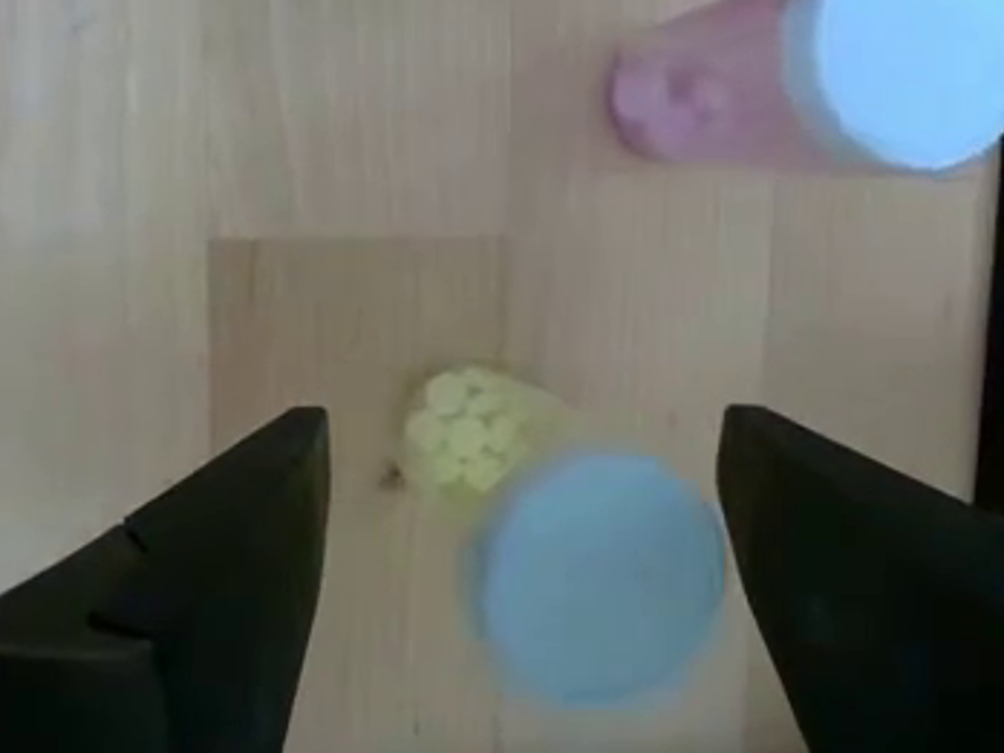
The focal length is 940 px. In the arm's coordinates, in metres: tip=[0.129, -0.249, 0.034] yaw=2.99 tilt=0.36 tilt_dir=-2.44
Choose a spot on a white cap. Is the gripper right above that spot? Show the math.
White cap: at (916, 7)
Spot straight below the gripper: (518, 455)
Offset right in the image ≈ 0.034 m
Offset up in the image ≈ 0.049 m
Image right, in the arm's axes = (cos(yaw), sin(yaw)) = (cos(2.99), sin(2.99)) = (-0.989, 0.151)
Image up, in the arm's axes = (-sin(yaw), cos(yaw)) = (-0.151, -0.989)
Move = offset right · image right + offset up · image up = 0.034 · (-0.989, 0.151) + 0.049 · (-0.151, -0.989) = (-0.041, -0.043) m
New position = tip + move = (0.129, -0.249) + (-0.041, -0.043) = (0.088, -0.292) m
Length of the move = √((-0.041)² + (-0.043)²) = 0.059 m
Lined up (within 0.02 m)? 0.059 ≥ 0.02, so no
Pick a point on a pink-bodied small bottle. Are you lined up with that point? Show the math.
Pink-bodied small bottle: at (849, 67)
Spot straight below the gripper: (518, 455)
Offset right in the image ≈ 0.027 m
Offset up in the image ≈ 0.043 m
Image right, in the arm's axes = (cos(yaw), sin(yaw)) = (cos(2.99), sin(2.99)) = (-0.989, 0.151)
Image up, in the arm's axes = (-sin(yaw), cos(yaw)) = (-0.151, -0.989)
Move = offset right · image right + offset up · image up = 0.027 · (-0.989, 0.151) + 0.043 · (-0.151, -0.989) = (-0.033, -0.038) m
New position = tip + move = (0.129, -0.249) + (-0.033, -0.038) = (0.096, -0.287) m
Length of the move = √((-0.033)² + (-0.038)²) = 0.050 m
Lined up (within 0.02 m)? 0.050 ≥ 0.02, so no
